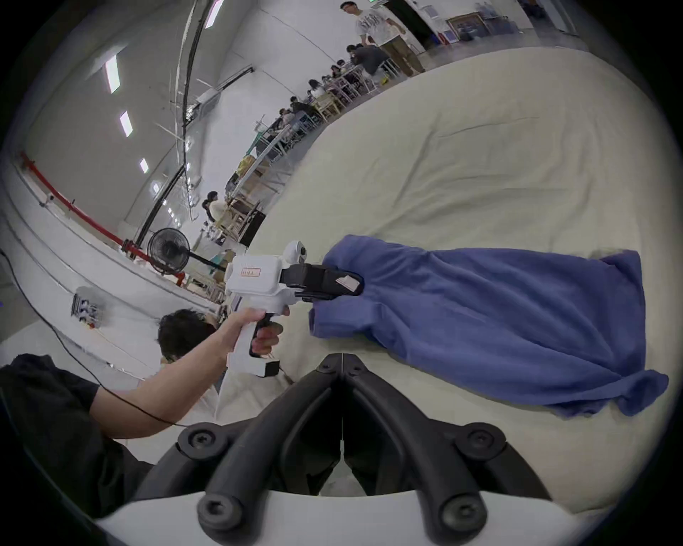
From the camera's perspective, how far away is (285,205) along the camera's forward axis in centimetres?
95.6

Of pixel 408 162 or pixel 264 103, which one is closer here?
pixel 408 162

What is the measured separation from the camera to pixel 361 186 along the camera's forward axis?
0.505 m

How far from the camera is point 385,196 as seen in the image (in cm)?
41.2

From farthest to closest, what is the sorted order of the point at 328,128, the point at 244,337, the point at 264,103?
the point at 264,103 > the point at 328,128 > the point at 244,337

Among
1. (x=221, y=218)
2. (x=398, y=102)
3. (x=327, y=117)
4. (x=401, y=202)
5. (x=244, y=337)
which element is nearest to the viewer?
(x=244, y=337)

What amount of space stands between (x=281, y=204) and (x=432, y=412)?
3.604 ft

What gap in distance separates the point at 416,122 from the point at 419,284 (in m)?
0.519

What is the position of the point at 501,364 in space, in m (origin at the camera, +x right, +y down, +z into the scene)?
(0.161, 0.091, 0.148)

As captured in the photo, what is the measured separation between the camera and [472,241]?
0.770 ft

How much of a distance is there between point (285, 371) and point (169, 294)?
219.5 cm

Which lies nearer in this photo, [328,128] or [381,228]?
[381,228]

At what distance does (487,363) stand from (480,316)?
5.5 centimetres

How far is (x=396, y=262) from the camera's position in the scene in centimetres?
28.1

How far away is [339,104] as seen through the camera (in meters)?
4.170

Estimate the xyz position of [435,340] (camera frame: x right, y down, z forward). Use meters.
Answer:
(0.109, 0.078, 0.213)

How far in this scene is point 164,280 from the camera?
5.690 ft

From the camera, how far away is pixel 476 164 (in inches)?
10.77

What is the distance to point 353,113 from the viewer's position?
1.059 meters

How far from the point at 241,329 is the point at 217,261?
9.994 ft

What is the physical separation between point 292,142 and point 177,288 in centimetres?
649.4

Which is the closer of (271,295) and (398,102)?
(271,295)

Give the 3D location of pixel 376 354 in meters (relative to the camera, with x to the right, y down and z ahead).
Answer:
(0.049, 0.114, 0.267)
